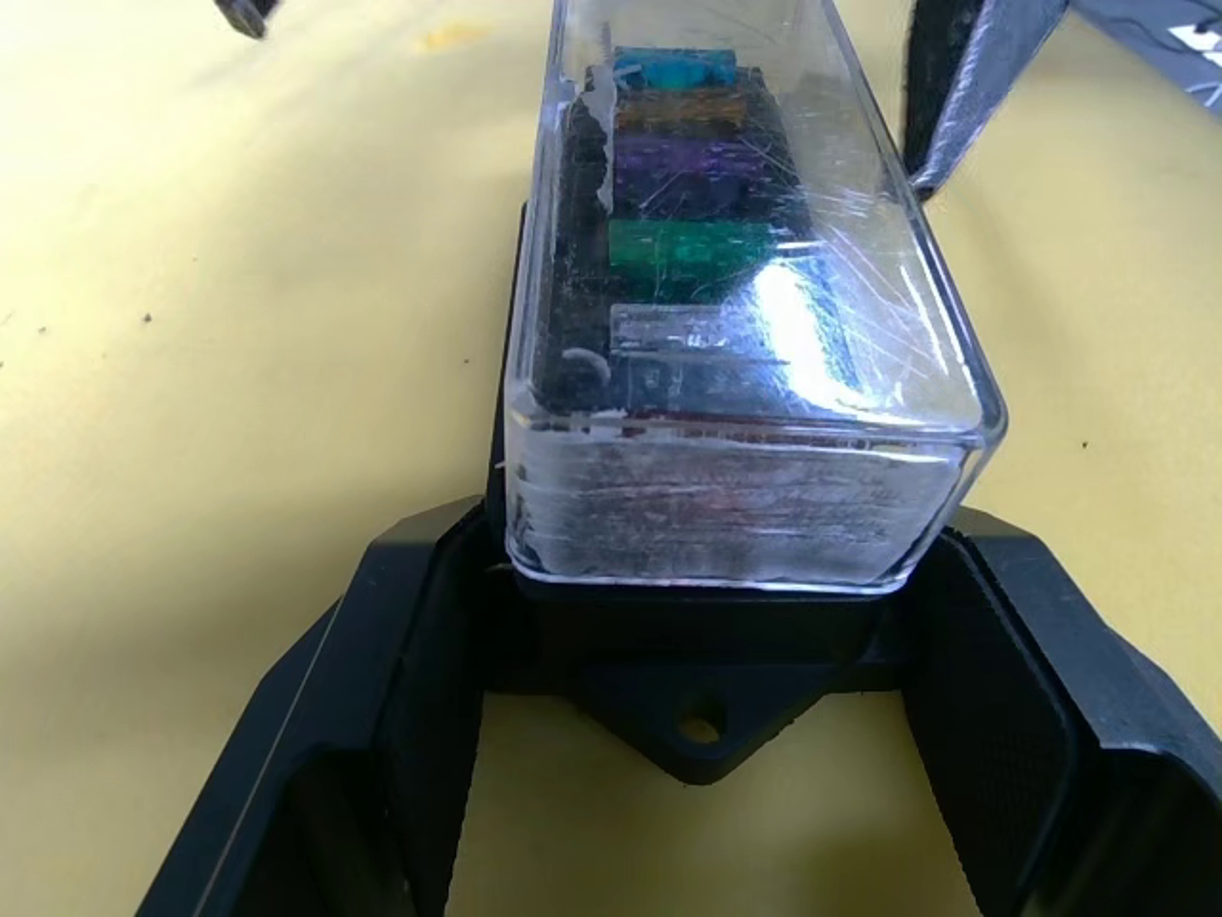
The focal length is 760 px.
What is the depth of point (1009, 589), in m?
0.068
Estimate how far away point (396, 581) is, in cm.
6.9
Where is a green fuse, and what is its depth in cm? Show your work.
Pixel: (652, 249)
Opposite edges: (610, 251), (774, 251)
Apparent span = 774 - 610 = 164 px
Actual span: about 1.7 cm
Distance = focal length * actual span / apparent span = 760 * 1.7 / 164 = 7.9 cm
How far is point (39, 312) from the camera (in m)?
0.142
